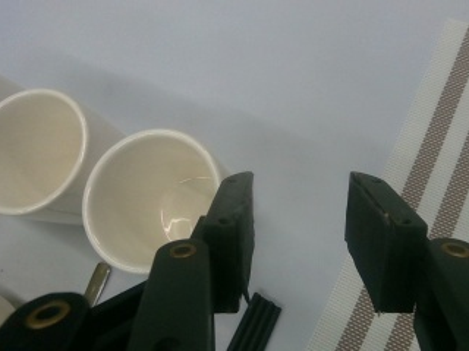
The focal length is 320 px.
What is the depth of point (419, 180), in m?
0.19
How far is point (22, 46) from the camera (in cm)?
25.4
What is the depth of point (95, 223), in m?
0.14
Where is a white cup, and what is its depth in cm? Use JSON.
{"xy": [40, 141], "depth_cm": 17.6}
